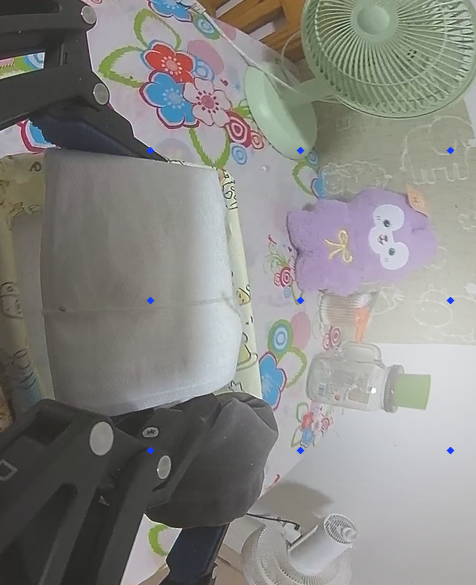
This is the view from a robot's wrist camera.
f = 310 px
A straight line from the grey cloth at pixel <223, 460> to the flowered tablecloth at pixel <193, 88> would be 0.357 meters long.
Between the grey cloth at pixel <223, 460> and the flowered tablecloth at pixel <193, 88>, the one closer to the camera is the grey cloth.
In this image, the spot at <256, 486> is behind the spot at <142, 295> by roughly 0.023 meters.
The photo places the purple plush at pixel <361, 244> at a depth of 0.374 meters.
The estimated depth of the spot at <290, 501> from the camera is 0.734 meters.
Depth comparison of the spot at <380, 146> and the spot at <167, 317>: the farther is the spot at <380, 146>.
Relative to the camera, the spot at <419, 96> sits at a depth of 0.215 meters.
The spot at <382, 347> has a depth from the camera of 0.496 meters.
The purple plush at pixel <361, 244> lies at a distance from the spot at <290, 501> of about 0.768 meters.
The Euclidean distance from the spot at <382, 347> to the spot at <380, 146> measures 0.348 meters.
